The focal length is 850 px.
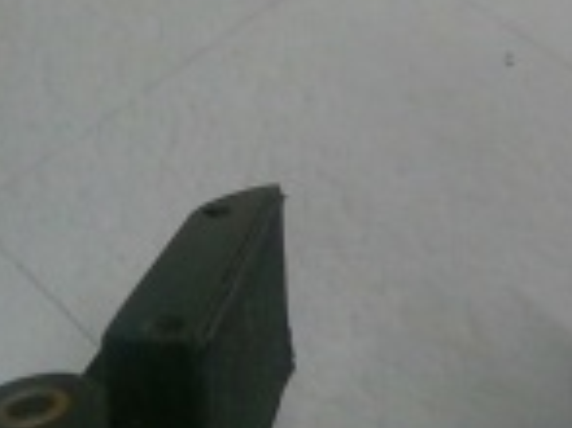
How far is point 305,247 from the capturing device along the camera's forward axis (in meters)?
0.135

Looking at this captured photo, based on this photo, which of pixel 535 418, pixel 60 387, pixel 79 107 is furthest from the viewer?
pixel 79 107

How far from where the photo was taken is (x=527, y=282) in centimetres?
12.9

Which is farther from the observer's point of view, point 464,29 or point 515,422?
point 464,29

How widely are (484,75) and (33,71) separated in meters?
0.081

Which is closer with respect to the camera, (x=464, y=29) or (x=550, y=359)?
(x=550, y=359)

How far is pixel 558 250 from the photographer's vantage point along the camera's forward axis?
13.2 cm

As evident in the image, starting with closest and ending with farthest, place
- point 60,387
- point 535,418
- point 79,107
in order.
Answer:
1. point 60,387
2. point 535,418
3. point 79,107

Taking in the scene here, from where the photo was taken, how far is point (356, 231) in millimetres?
136

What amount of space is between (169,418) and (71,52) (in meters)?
0.105

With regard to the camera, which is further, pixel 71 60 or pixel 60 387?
pixel 71 60

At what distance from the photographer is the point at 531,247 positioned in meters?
0.132

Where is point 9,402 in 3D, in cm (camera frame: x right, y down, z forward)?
(-2.1, 1.5, 6.9)

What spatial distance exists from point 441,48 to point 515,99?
0.70 inches

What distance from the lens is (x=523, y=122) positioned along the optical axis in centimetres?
14.6

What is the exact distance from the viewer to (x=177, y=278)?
3.12 inches

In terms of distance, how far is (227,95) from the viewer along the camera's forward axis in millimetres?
153

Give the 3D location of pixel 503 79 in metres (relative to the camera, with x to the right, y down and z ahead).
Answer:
(0.040, -0.025, 0.152)

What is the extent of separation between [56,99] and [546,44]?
9.0cm

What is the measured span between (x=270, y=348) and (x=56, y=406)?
0.092 feet

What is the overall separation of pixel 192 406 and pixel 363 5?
111mm

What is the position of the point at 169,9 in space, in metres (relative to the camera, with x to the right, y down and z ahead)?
(-0.021, -0.039, 0.165)

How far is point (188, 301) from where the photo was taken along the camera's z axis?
0.075m
